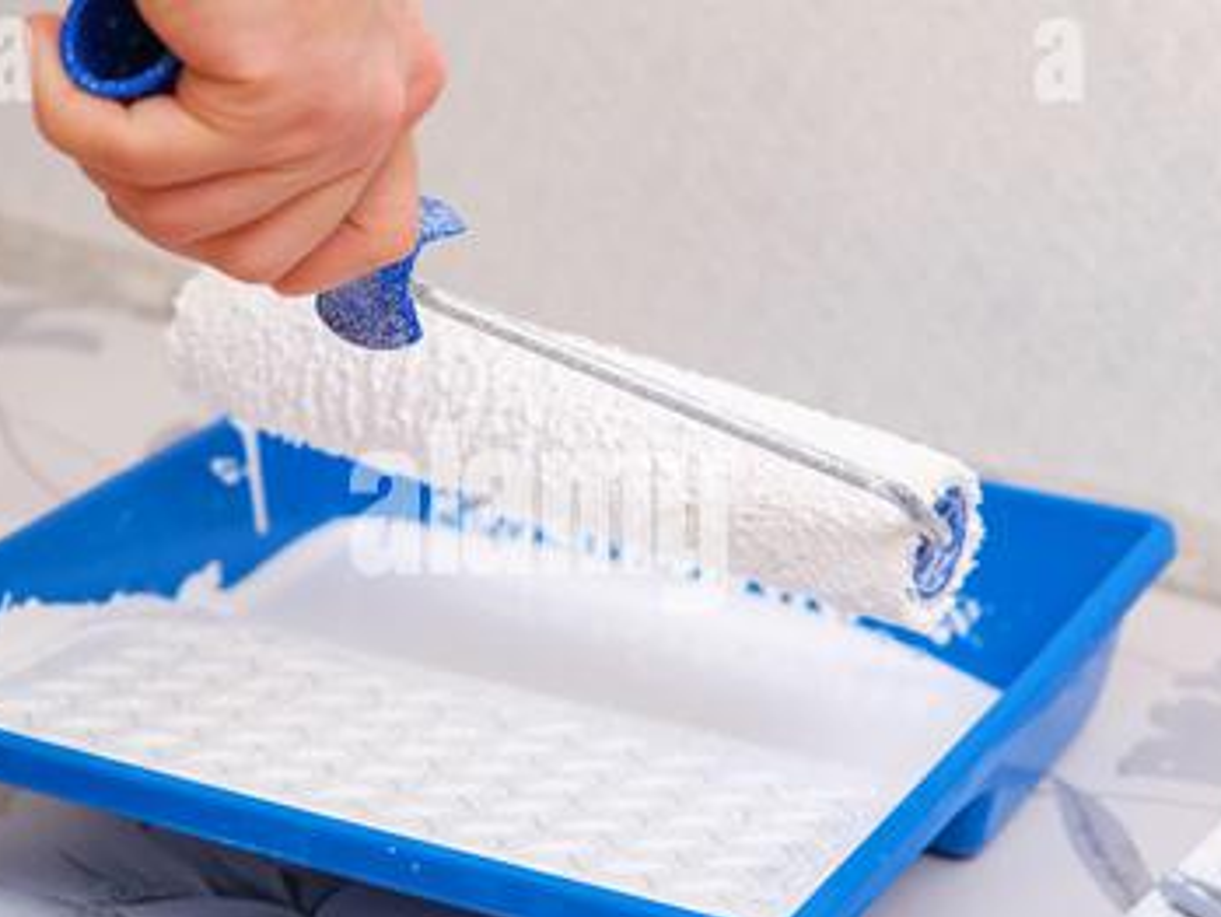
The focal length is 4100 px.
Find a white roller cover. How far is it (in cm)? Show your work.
Position in the image: (586, 442)
Opposite edges: (173, 330), (970, 561)
Size in the image = √((970 - 173)² + (561 - 330)²) = 830 px
Actual size ≈ 22.0 cm
Depth = focal length × actual size / size in the image = 4100 × 22.0 / 830 = 108.7 cm
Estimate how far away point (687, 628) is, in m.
1.159
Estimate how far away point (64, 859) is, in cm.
105.5
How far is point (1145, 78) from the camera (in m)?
1.173
